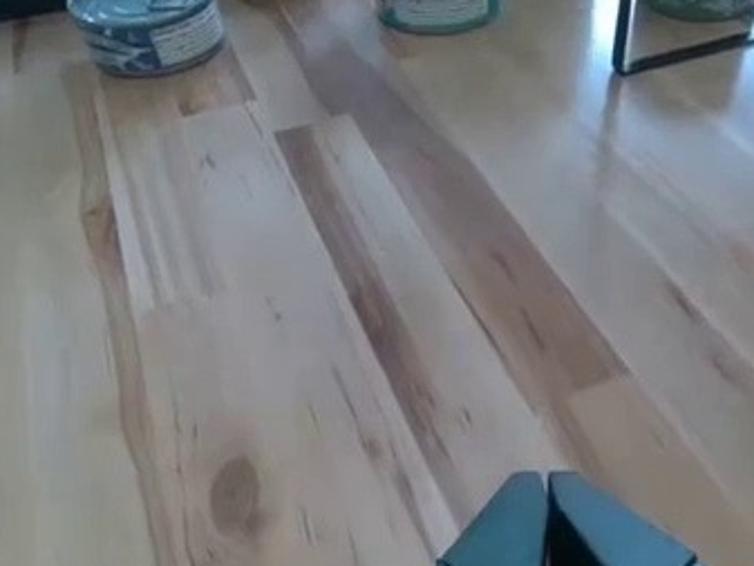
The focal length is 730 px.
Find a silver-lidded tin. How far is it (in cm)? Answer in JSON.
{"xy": [144, 14], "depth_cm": 42.6}
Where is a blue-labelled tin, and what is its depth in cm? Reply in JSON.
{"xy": [432, 7], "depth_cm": 45.7}
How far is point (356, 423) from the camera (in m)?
0.27
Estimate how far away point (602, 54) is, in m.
0.45
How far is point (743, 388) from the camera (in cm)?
27.9
